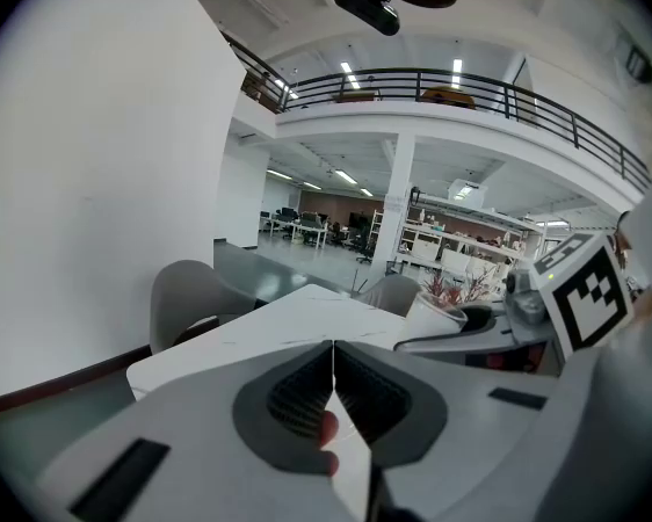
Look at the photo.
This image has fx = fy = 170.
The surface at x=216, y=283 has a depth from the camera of 0.7 m.
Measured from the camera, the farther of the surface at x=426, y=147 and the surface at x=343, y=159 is the surface at x=343, y=159.
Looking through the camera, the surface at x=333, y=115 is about 2.2 m away.
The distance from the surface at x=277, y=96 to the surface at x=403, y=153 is 2.9 m.
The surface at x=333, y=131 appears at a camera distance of 2.3 m.
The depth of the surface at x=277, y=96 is 2.7 m.
